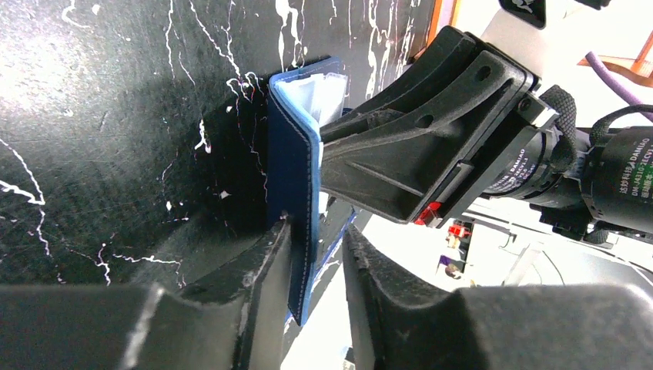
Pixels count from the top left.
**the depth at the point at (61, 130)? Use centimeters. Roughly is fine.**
9 centimetres

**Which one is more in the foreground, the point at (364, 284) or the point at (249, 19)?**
the point at (364, 284)

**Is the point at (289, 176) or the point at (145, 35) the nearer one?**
the point at (145, 35)

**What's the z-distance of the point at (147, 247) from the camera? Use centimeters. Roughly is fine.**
13 centimetres

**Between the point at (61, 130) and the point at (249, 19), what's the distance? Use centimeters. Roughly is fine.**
9 centimetres

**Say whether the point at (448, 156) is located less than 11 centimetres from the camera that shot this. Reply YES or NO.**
NO

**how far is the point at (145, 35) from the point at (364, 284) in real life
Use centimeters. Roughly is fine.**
10 centimetres

